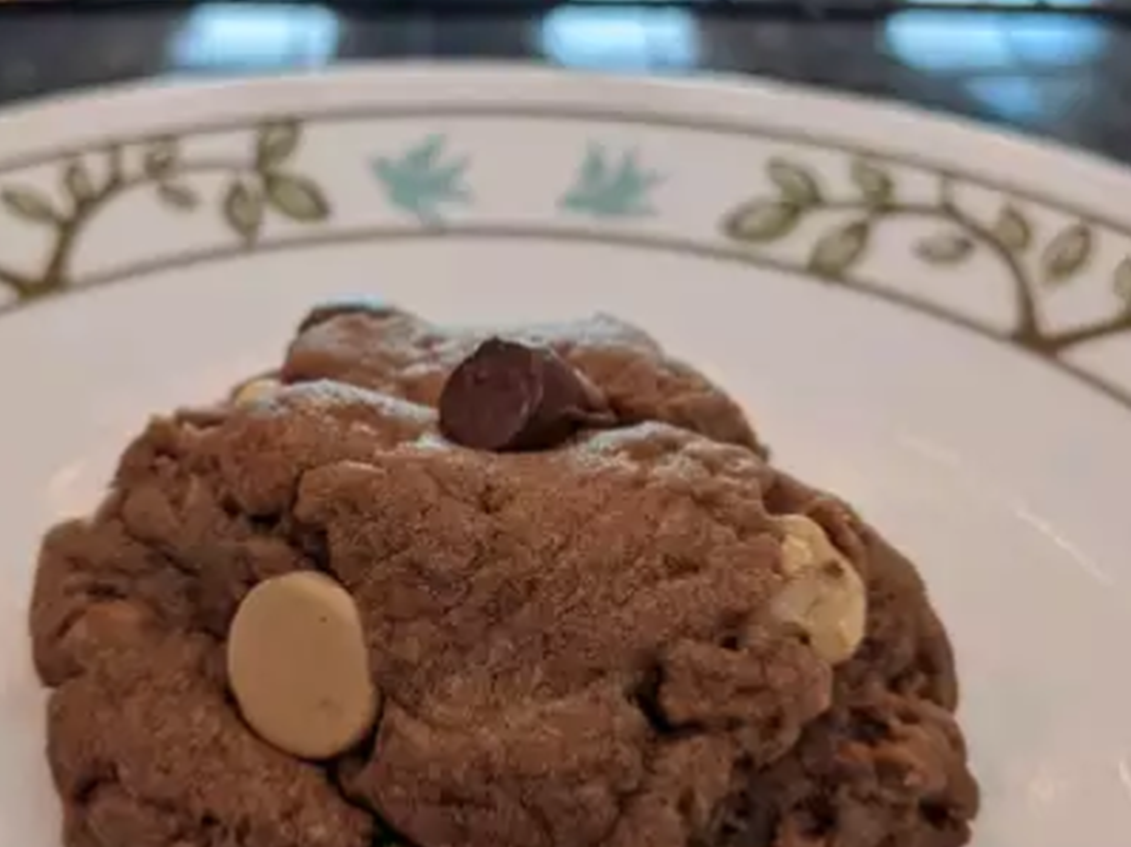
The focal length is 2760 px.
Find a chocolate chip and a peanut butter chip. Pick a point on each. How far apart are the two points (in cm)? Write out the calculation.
Chocolate chip: pixel (518, 399), depth: about 20.0 cm
Peanut butter chip: pixel (302, 666), depth: about 19.2 cm
Gap in the image plane: about 2.4 cm
Depth gap = 20.0 - 19.2 = 0.8 cm
Total distance = sqrt(gap in the image plane^2 + depth gap^2) = sqrt(2.4^2 + 0.8^2) = 2.5 cm
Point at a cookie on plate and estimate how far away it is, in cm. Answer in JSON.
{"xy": [493, 675], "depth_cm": 18.9}
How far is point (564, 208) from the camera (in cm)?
26.7
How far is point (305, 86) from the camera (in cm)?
28.1
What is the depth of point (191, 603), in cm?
20.2
